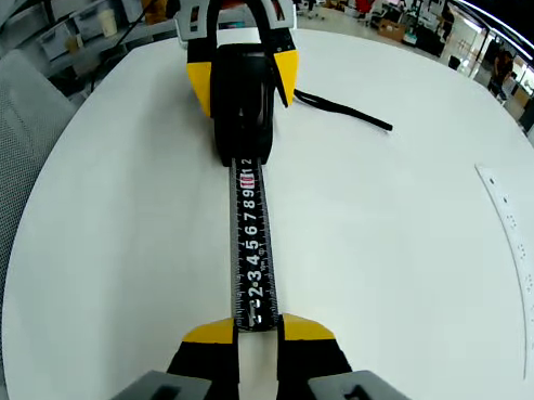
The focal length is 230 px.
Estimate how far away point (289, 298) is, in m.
0.130
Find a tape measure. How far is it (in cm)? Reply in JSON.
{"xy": [256, 313], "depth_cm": 11.8}
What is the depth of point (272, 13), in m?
0.136
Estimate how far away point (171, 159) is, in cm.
18.6
